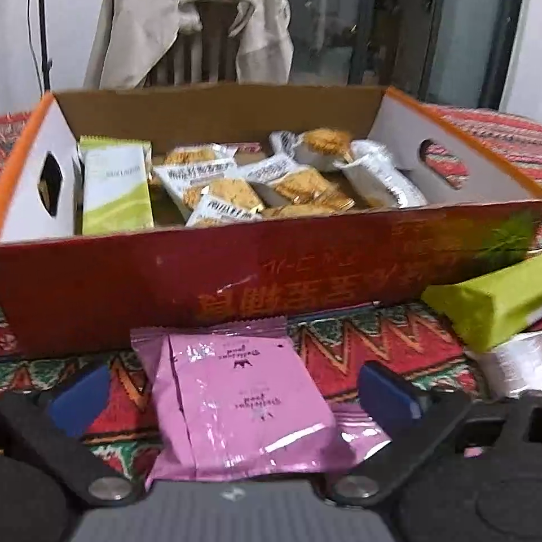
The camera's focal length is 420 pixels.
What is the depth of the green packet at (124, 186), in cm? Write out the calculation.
Real size ~ 4.1 cm
Edge pixels: (84, 191), (147, 184)
Size in pixels = sqrt((147 - 84)**2 + (191 - 184)**2) = 63 px
Depth = focal length * real size / size in pixels = 420 * 4.1 / 63 = 27.3 cm
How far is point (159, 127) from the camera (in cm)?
34.8
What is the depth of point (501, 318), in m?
0.191
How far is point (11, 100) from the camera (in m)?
1.512
